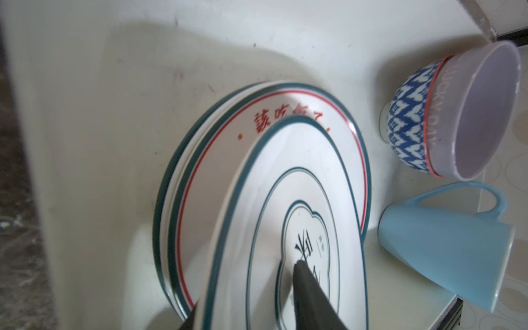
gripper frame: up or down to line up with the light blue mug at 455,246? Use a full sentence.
In the gripper frame, pointing straight at the light blue mug at 455,246 requires the gripper to move down.
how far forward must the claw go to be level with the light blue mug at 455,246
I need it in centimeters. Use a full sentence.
The approach depth from the fingertips to the light blue mug at 455,246 is about 6.8 cm.
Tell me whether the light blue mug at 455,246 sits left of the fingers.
no
